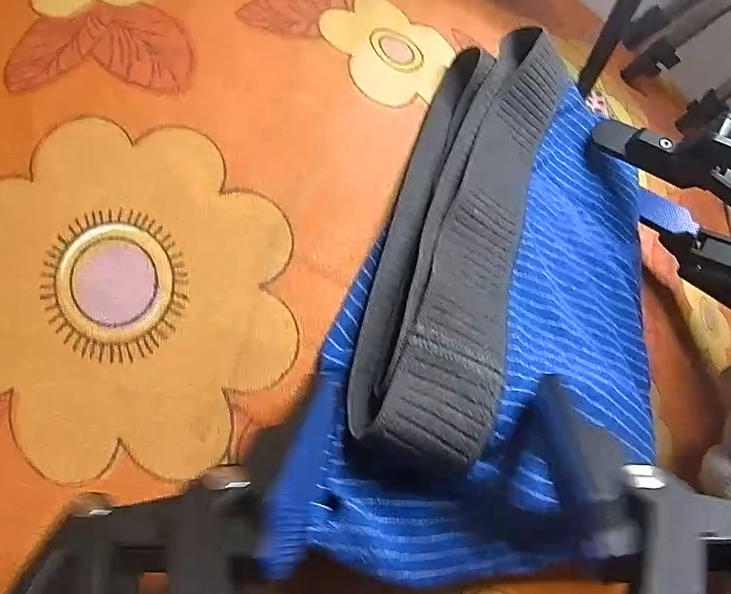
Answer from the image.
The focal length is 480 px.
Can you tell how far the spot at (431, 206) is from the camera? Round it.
0.15 metres

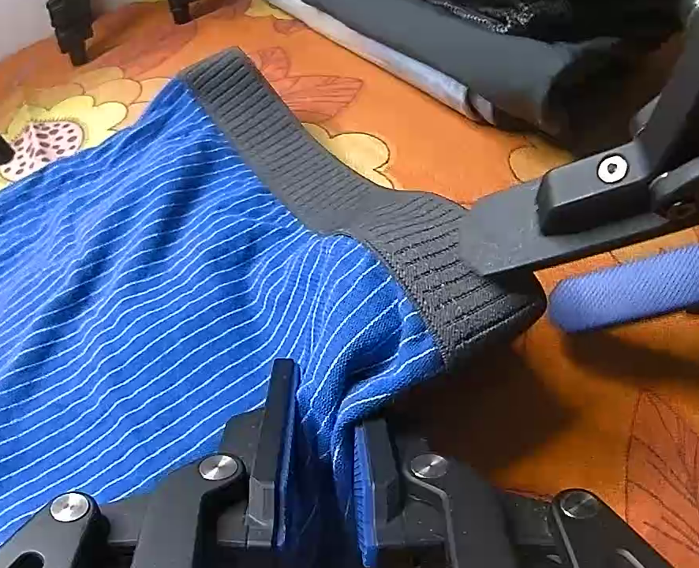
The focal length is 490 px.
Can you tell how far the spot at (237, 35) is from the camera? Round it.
0.28 metres

